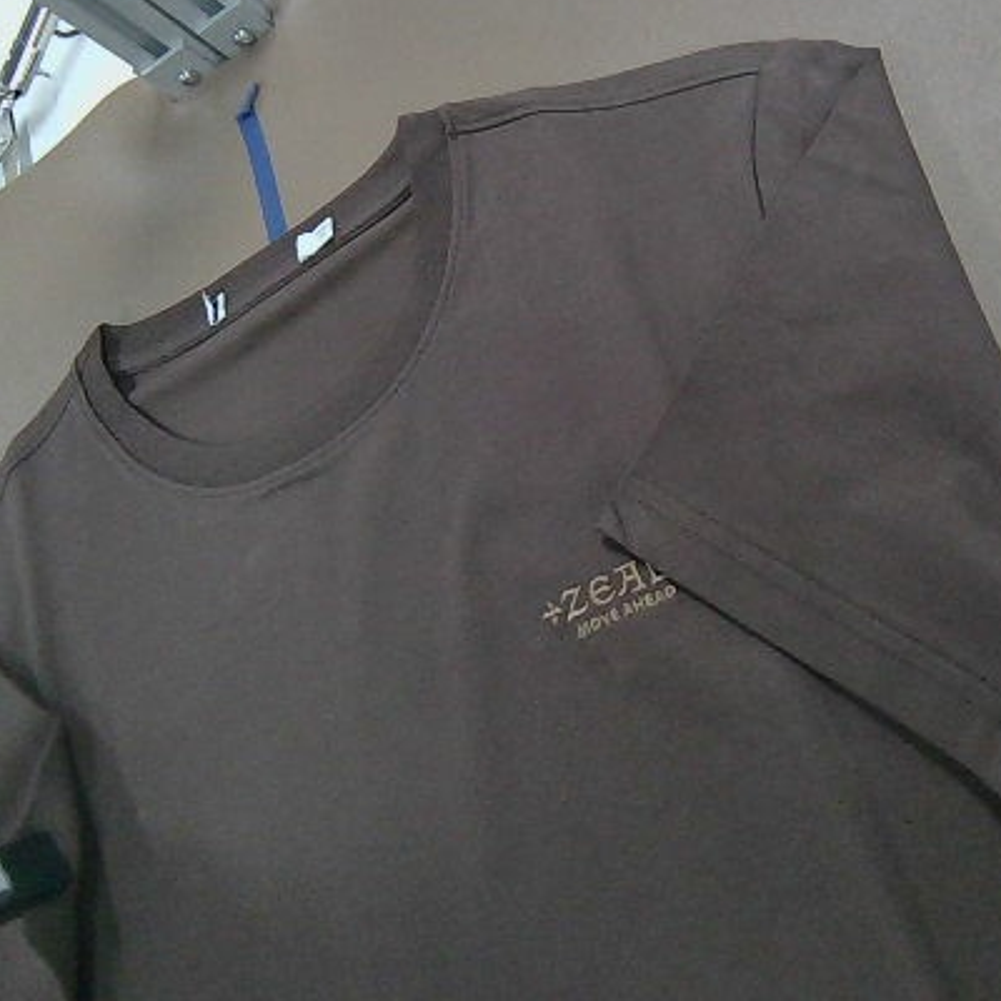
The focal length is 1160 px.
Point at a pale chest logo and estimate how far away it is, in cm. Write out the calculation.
Position in the image: (626, 589)
Opposite edges: (548, 625), (663, 575)
Size in pixels = √((663 - 548)² + (625 - 575)²) = 125 px
True size ≈ 4.2 cm
Depth = focal length · true size / size in pixels = 1160 · 4.2 / 125 = 39.0 cm
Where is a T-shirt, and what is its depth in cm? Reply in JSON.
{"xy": [566, 586], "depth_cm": 37.4}
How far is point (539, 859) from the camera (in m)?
0.353
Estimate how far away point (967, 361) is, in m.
0.334
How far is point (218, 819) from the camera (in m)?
0.412
